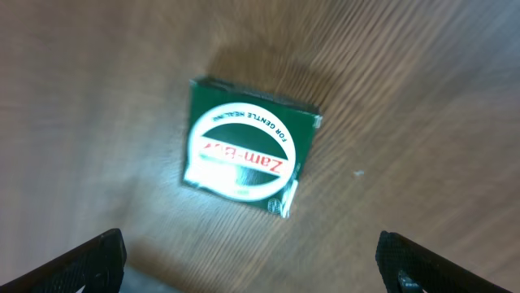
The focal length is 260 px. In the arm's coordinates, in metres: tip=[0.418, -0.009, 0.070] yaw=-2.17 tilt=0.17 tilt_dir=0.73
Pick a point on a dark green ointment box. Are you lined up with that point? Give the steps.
Dark green ointment box: pixel (253, 129)
Going straight down, the gripper lands at: (279, 153)
Offset right in the picture ≈ -0.011 m
Offset up in the picture ≈ 0.024 m
Picture right, in the arm's axes = (cos(yaw), sin(yaw)) = (cos(-2.17), sin(-2.17)) = (-0.564, -0.826)
Picture up, in the arm's axes = (-sin(yaw), cos(yaw)) = (0.826, -0.564)
Move = offset right · picture right + offset up · picture up = -0.011 · (-0.564, -0.826) + 0.024 · (0.826, -0.564) = (0.026, -0.004) m
Goal = tip + move = (0.418, -0.009) + (0.026, -0.004) = (0.444, -0.013) m
Distance to move = √(0.026² + (-0.004)²) = 0.026 m
Lined up (within 0.02 m)? 0.026 ≥ 0.02, so no
